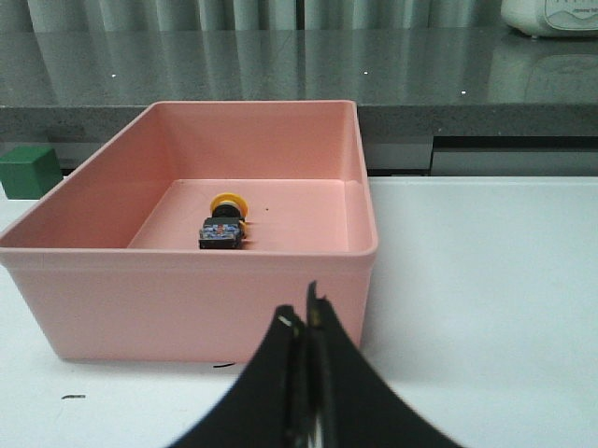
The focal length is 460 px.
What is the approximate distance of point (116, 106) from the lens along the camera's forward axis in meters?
0.569

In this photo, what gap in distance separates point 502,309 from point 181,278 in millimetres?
255

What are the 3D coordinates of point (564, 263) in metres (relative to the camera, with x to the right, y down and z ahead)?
(0.246, 0.046, 0.425)

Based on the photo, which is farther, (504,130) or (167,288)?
(504,130)

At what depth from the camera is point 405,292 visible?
1.290ft

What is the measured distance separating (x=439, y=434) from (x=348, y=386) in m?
0.017

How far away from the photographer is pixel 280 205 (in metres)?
0.523

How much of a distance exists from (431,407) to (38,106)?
0.553 m

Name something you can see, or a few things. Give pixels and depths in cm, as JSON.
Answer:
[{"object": "pink bin", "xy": [113, 281], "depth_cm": 28.7}, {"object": "button", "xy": [222, 223], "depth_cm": 43.3}]

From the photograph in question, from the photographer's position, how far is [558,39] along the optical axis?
0.904 meters

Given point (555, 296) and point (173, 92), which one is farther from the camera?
point (173, 92)

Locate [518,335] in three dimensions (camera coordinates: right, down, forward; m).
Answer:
(0.167, 0.092, 0.348)

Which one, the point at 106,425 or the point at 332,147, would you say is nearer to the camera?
the point at 106,425

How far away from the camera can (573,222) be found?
0.486m

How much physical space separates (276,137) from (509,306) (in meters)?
0.317

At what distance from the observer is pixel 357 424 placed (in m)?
0.066

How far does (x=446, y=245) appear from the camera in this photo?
1.495 feet

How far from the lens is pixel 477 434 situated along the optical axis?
0.913ft
